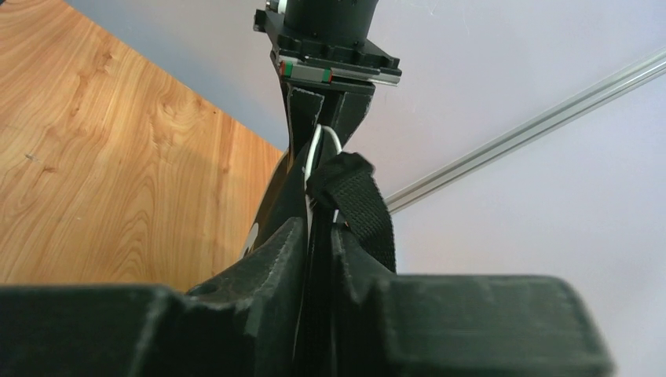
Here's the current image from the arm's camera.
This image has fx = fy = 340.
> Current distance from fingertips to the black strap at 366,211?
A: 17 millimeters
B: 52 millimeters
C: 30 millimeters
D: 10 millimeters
C
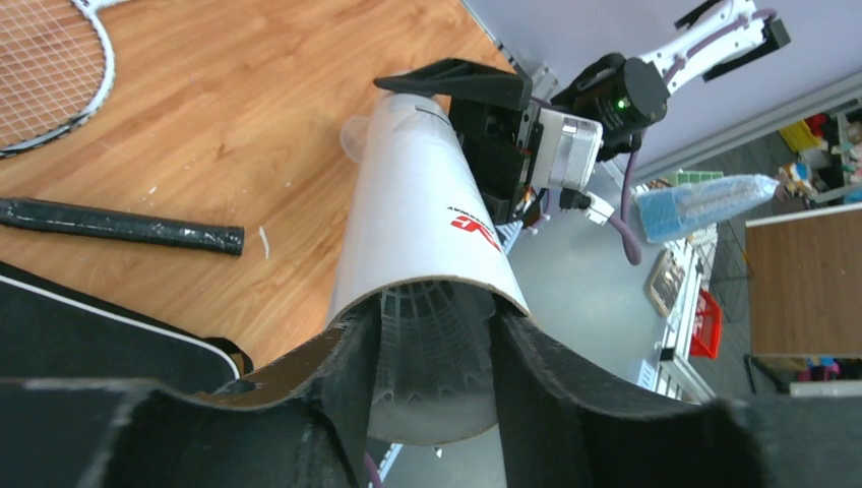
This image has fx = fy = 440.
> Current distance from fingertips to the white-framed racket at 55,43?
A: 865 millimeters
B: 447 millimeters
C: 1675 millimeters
B
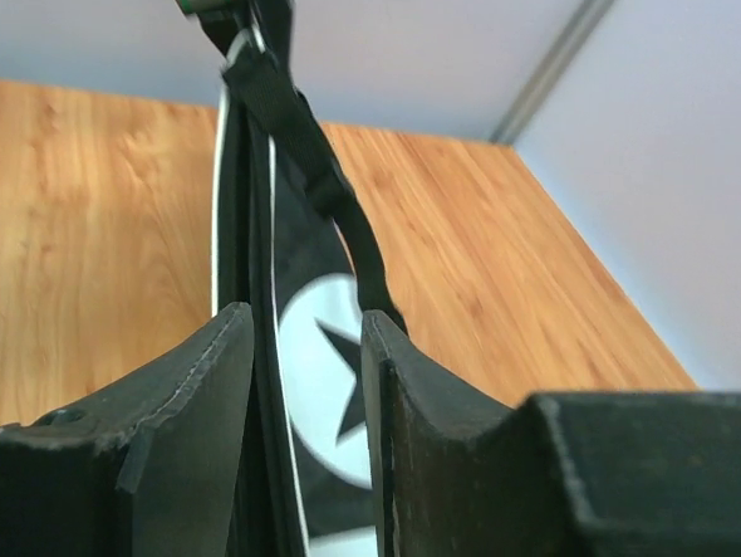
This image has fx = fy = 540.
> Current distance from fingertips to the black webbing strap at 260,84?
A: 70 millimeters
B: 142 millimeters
B
